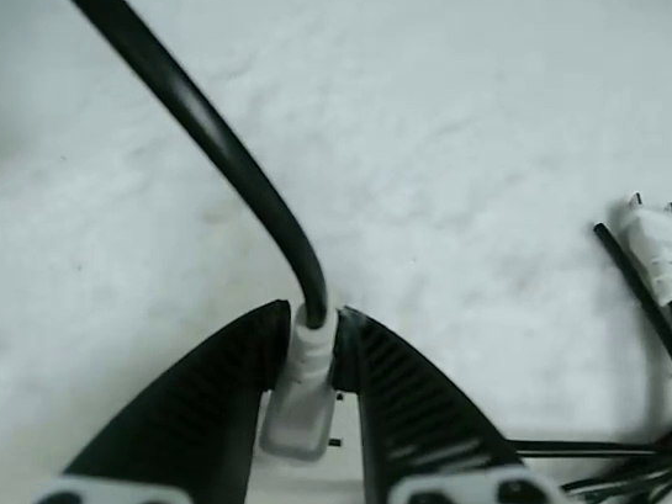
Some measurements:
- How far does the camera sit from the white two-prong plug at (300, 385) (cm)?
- 12.2 centimeters
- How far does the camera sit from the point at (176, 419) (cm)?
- 9.3 centimeters
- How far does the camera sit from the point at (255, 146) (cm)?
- 23.0 centimeters
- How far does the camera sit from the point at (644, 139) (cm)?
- 24.2 centimeters
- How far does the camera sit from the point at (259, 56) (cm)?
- 26.3 centimeters
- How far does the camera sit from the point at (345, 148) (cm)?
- 23.2 centimeters
